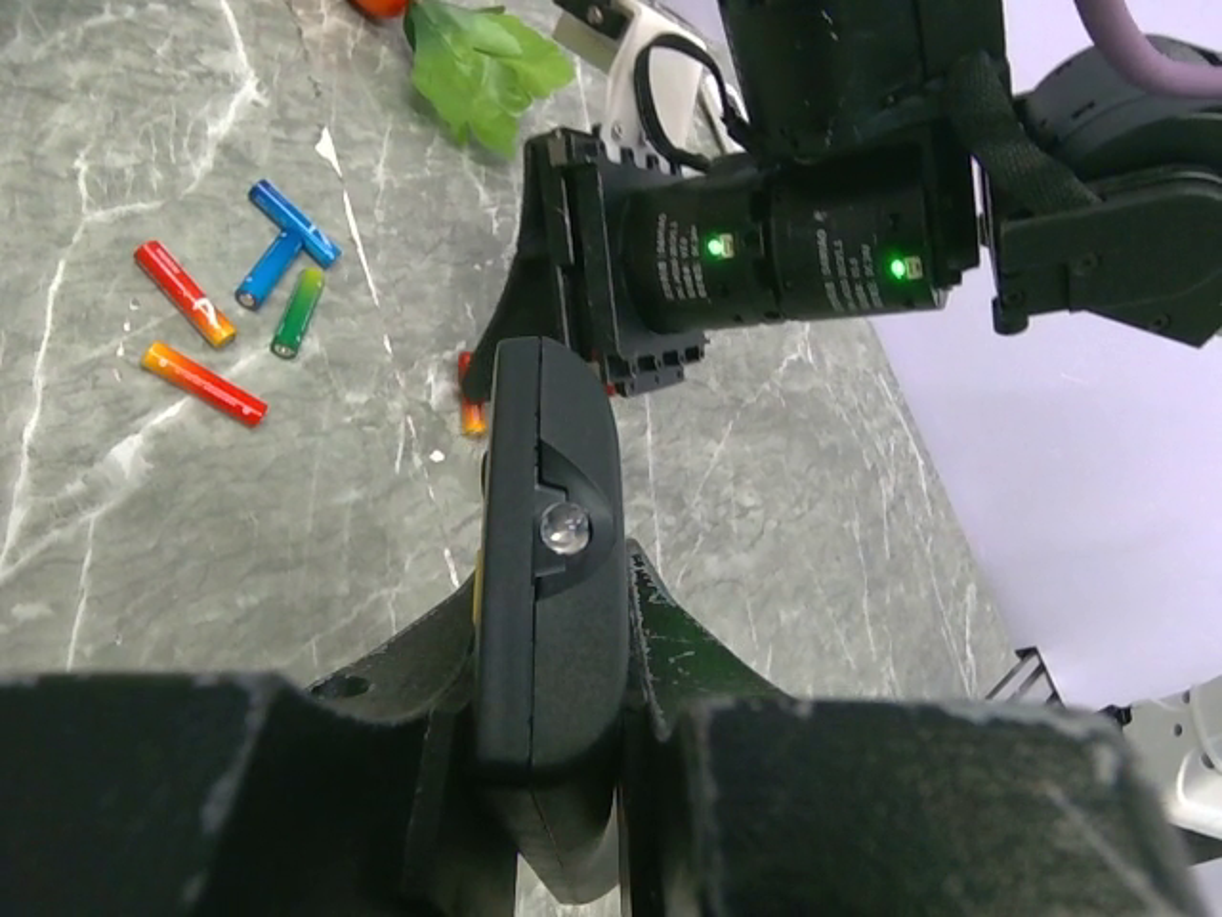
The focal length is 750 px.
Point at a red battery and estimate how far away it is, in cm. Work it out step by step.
Location: (155, 258)
Edge pixels: (141, 244), (228, 341)
Size in the image = √((228 - 141)² + (341 - 244)²) = 130 px
Actual size ≈ 4.5 cm
Distance = focal length · actual size / size in the image = 750 · 4.5 / 130 = 26.0 cm
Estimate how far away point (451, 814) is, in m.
0.06
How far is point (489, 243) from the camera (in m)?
0.42
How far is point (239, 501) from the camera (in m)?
0.27
